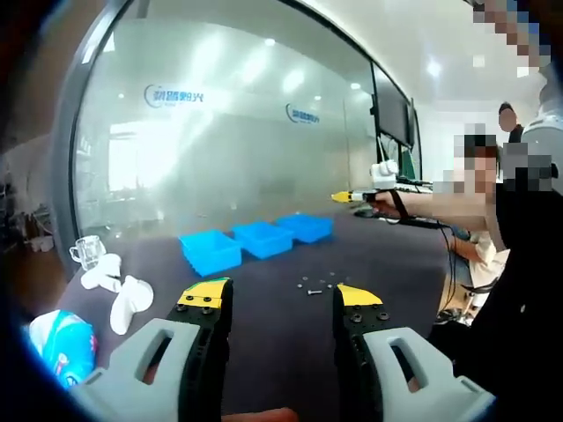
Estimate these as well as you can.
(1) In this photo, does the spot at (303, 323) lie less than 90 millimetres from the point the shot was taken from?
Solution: No.
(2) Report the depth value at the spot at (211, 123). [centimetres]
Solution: 61.8
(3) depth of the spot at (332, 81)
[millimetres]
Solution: 1008
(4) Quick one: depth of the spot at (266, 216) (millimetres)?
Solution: 839
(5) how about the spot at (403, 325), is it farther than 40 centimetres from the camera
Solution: No.
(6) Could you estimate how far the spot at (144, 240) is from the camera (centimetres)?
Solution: 52.4
